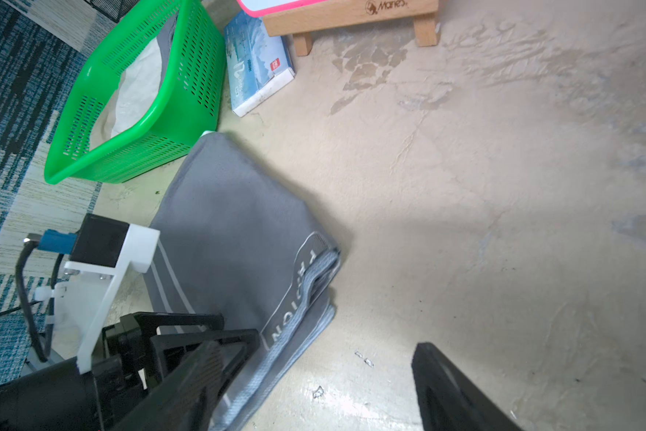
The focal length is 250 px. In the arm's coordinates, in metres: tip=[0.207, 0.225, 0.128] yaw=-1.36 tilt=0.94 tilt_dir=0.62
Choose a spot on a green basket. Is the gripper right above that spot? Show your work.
Green basket: at (182, 113)
Spot straight below the gripper: (390, 341)
Gap right in the picture ~ -0.222 m
Gap up in the picture ~ 0.241 m
Picture right, in the arm's axes = (cos(yaw), sin(yaw)) = (cos(-1.36), sin(-1.36)) = (0.209, -0.978)
Picture up, in the arm's axes = (-sin(yaw), cos(yaw)) = (0.978, 0.209)
Move = gap right * picture right + gap up * picture up = -0.222 * (0.209, -0.978) + 0.241 * (0.978, 0.209) = (0.189, 0.267) m
Goal = tip + move = (0.207, 0.225) + (0.189, 0.267) = (0.396, 0.492) m
Distance to move = sqrt(0.189**2 + 0.267**2) = 0.327 m
Lined up (within 0.02 m)? 0.327 >= 0.02, so no
